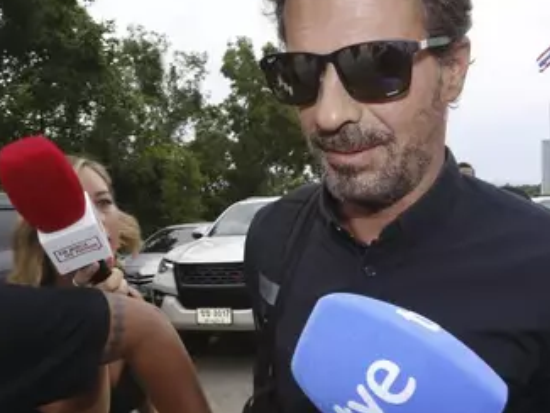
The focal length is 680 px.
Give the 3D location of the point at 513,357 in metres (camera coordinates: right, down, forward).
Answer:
(0.50, 0.32, 1.38)

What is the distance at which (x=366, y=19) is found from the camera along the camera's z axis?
5.13 feet

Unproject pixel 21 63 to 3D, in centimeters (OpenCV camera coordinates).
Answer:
(-588, -331, 1690)

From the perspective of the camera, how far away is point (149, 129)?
77.4ft

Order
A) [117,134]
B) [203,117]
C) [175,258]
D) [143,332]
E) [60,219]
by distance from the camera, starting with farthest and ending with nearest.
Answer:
[203,117] → [117,134] → [175,258] → [60,219] → [143,332]

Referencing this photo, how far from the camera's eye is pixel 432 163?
1.65m

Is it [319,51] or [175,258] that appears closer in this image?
[319,51]

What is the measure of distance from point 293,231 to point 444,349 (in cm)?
92

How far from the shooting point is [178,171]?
23.4 m

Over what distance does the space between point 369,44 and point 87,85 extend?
1665 cm

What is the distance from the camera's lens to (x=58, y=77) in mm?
16648

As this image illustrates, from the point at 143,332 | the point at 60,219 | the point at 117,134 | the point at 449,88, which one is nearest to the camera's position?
the point at 143,332

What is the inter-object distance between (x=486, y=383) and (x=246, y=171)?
93.5 ft

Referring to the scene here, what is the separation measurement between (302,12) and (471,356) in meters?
0.99

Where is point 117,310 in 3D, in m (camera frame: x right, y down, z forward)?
(-0.30, 0.20, 1.32)

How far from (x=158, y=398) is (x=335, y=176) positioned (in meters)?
0.64

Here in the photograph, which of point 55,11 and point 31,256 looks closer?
point 31,256

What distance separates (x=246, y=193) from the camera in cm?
2935

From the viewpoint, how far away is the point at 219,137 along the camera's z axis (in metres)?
29.9

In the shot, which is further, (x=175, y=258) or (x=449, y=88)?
(x=175, y=258)

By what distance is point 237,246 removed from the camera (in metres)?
7.10

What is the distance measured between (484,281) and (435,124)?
16.1 inches

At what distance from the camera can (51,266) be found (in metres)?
2.40
